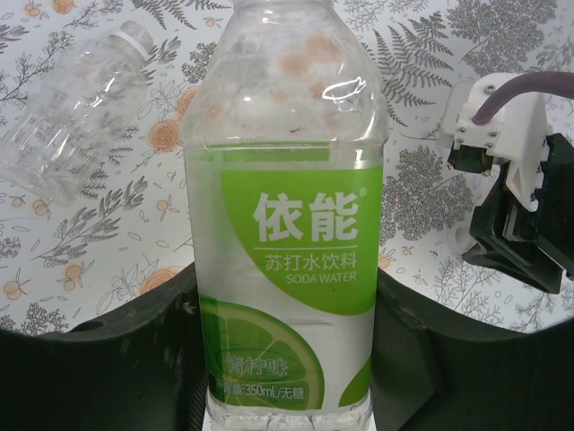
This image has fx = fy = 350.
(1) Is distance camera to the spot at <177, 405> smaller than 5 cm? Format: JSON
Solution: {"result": false}
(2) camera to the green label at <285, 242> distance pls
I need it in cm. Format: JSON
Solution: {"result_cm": 9}
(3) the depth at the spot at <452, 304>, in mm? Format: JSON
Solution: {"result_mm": 327}
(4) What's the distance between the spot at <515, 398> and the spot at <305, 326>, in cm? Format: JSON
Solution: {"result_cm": 6}
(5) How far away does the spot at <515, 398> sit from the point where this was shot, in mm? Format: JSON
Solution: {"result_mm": 43}
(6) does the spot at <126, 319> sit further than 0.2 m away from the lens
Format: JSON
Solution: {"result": false}
